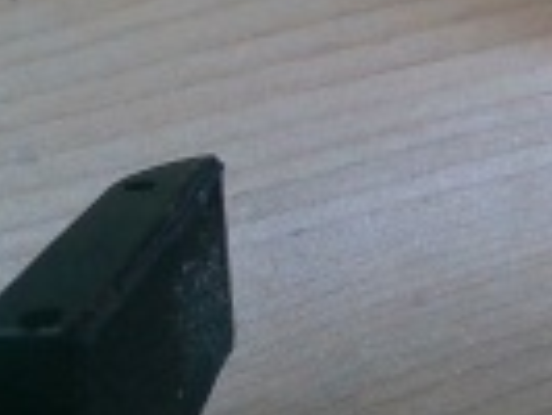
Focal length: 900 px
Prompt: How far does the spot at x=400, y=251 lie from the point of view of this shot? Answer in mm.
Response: The camera is 135 millimeters from the spot at x=400, y=251.

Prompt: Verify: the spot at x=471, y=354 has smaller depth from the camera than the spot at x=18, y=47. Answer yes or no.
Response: yes

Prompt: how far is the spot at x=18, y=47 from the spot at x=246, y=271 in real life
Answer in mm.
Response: Around 52 millimeters, point to point.

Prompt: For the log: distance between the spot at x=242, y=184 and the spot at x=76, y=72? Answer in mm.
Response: Roughly 32 millimeters in a straight line.

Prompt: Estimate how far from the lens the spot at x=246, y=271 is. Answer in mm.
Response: I'd estimate 134 millimeters.

